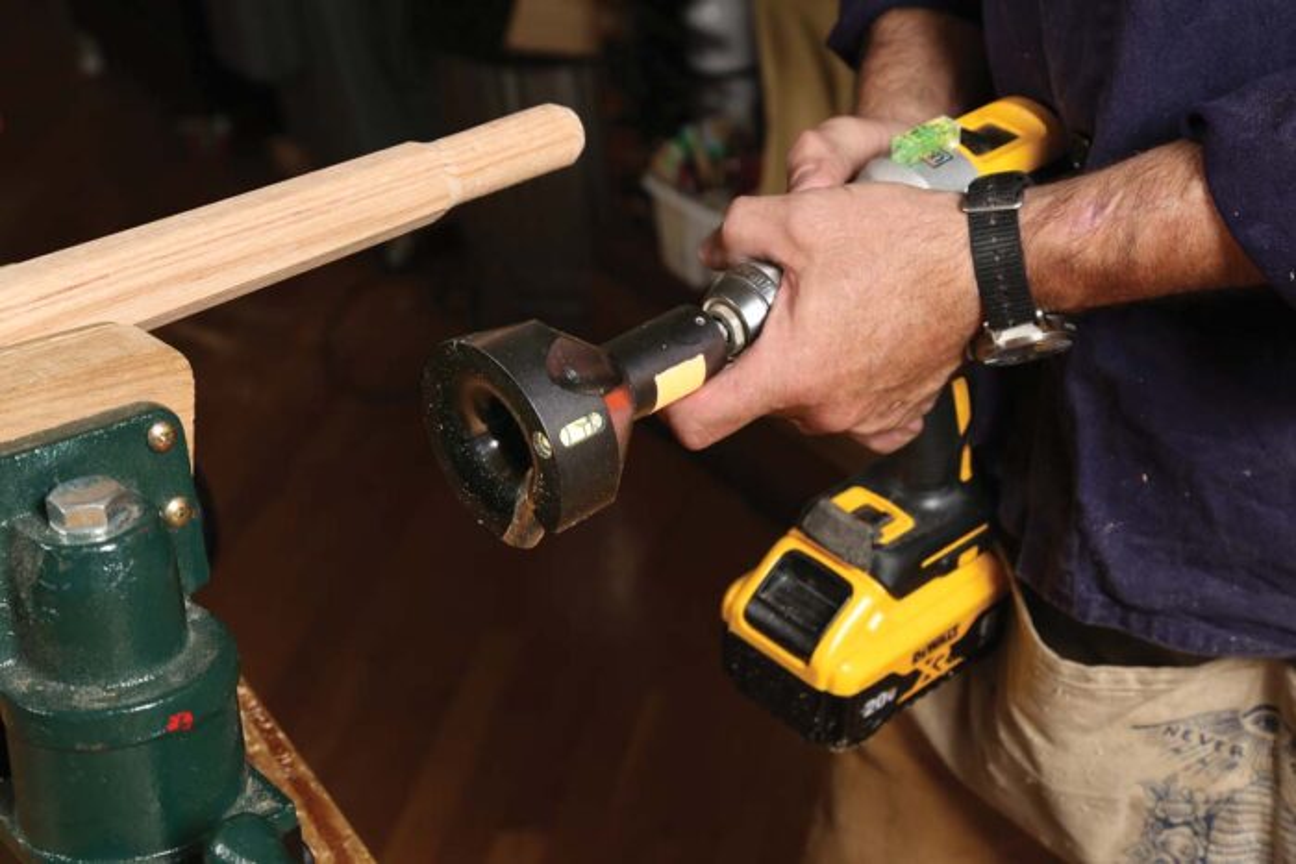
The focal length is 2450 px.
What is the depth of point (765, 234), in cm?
94.5
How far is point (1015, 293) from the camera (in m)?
0.927
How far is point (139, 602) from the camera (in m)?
0.759
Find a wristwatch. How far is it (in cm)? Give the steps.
Pixel: (1006, 278)
Opposite edges: (987, 174), (1022, 361)
Apparent size = sqrt((1022 - 987)^2 + (361 - 174)^2) = 190 px
Real size ≈ 7.2 cm
Distance from the camera = focal length * real size / apparent size = 2450 * 7.2 / 190 = 92.8 cm
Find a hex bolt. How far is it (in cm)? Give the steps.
Pixel: (91, 509)
Opposite edges: (45, 511), (143, 507)
Apparent size = sqrt((143 - 45)^2 + (511 - 507)^2) = 98 px
Real size ≈ 3.0 cm
Distance from the camera = focal length * real size / apparent size = 2450 * 3.0 / 98 = 75.0 cm
